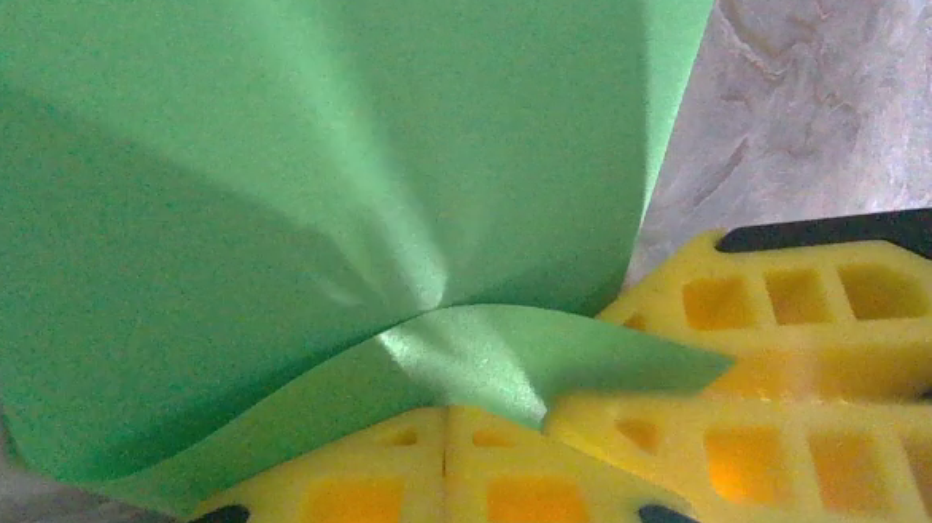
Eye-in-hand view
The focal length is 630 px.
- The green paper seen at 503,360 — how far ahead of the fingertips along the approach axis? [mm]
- About 5 mm
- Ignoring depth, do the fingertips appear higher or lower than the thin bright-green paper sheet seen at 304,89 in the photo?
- Lower
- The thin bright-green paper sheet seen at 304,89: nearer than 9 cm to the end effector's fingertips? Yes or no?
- Yes
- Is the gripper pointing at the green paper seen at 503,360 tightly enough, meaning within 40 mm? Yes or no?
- Yes
